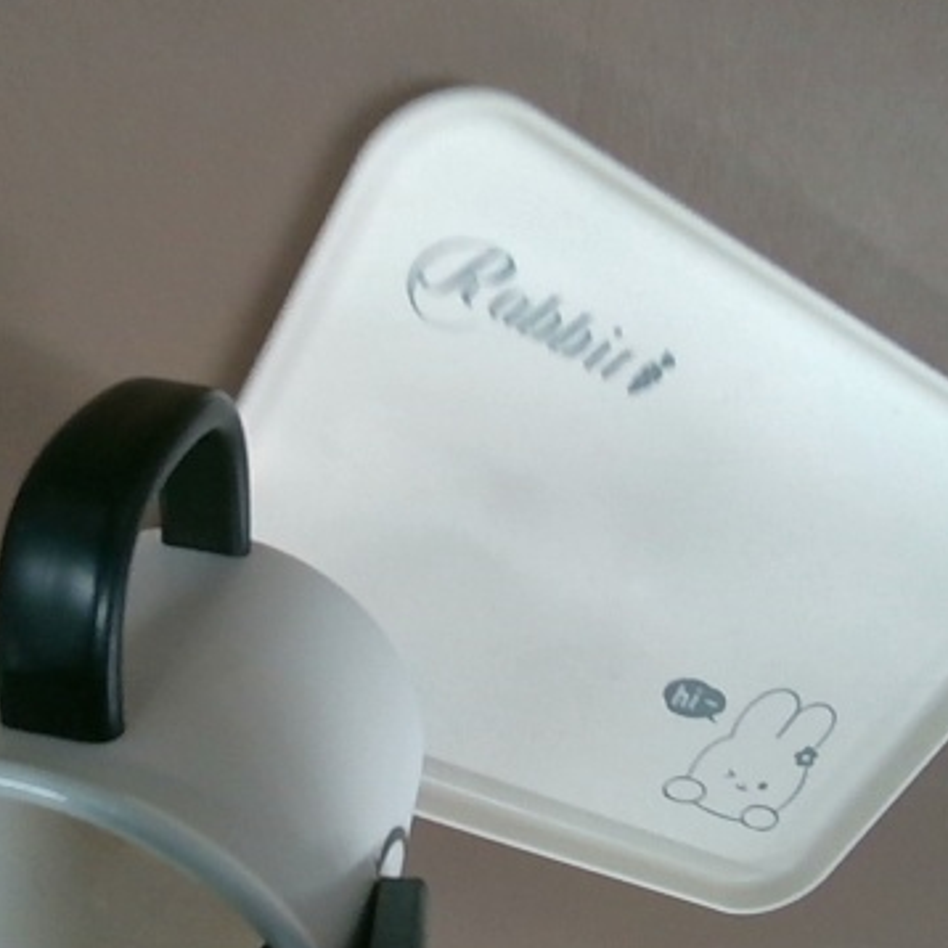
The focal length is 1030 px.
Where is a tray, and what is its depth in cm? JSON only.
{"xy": [703, 560], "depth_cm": 35.4}
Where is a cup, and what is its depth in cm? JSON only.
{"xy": [154, 785], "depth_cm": 11.4}
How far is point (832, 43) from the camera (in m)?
0.283
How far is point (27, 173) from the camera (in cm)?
26.5
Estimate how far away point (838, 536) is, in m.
0.358
